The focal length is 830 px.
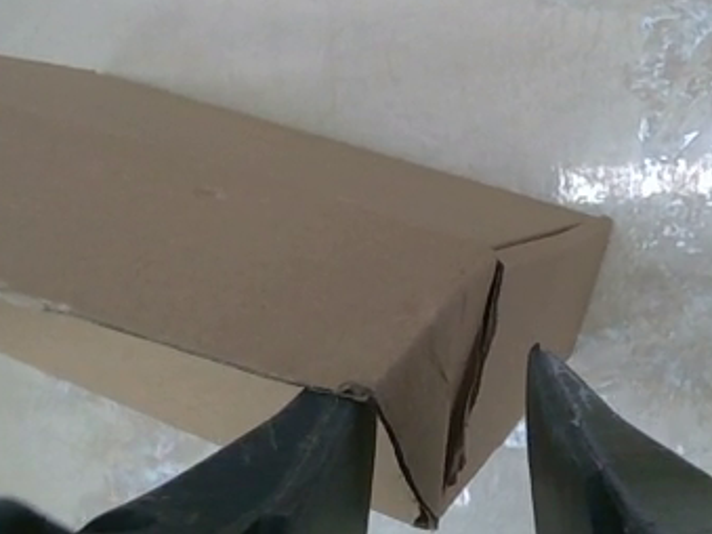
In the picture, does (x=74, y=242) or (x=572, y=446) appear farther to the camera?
(x=74, y=242)

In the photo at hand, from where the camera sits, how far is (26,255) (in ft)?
0.521

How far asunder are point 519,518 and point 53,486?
0.807 ft

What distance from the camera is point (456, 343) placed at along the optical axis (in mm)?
154

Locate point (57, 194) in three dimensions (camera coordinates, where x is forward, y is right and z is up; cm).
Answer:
(17.8, -6.1, 1.5)

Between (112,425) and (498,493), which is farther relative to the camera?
(112,425)

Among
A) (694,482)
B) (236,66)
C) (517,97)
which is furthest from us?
(236,66)

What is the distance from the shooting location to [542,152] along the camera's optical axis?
0.342m

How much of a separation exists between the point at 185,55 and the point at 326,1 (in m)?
0.077

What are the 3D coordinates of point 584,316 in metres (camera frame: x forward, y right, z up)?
(0.329, 0.093, -0.020)

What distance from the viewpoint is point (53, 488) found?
17.63 inches

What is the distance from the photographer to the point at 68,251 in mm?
161

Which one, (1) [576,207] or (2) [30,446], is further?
(2) [30,446]

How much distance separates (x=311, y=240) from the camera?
0.541 ft

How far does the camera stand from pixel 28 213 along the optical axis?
17.1cm

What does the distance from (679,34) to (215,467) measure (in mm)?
292

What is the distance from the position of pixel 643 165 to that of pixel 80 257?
240mm

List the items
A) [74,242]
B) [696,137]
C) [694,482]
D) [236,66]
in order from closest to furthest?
[694,482] → [74,242] → [696,137] → [236,66]

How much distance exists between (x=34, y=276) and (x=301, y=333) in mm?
51

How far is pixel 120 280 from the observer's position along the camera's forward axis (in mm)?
154

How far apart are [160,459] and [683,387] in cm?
25.3

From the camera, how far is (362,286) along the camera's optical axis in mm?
151

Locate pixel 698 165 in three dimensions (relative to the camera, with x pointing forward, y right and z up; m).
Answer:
(0.318, 0.137, 0.041)
